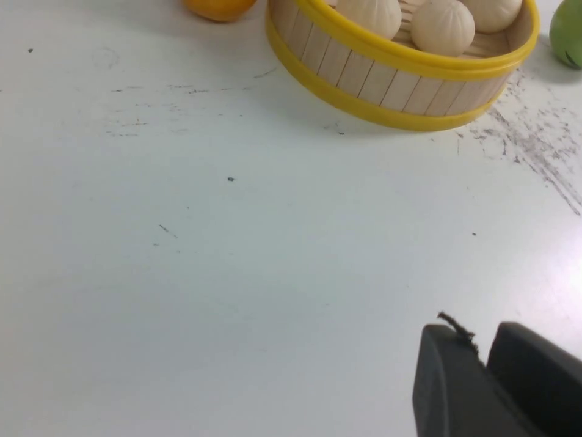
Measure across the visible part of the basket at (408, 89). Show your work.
True size ≈ 18.1 cm
Edge pixels: (284, 65), (519, 65)
Size in the image = 519 - 284 = 235 px
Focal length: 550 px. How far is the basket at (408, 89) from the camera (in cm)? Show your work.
Distance = focal length × true size / size in the image = 550 × 18.1 / 235 = 42.4 cm
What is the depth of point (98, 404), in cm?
27.5
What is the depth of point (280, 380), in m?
0.30
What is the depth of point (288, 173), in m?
0.39
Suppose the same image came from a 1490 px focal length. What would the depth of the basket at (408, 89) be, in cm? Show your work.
Distance = focal length × true size / size in the image = 1490 × 18.1 / 235 = 114.8 cm
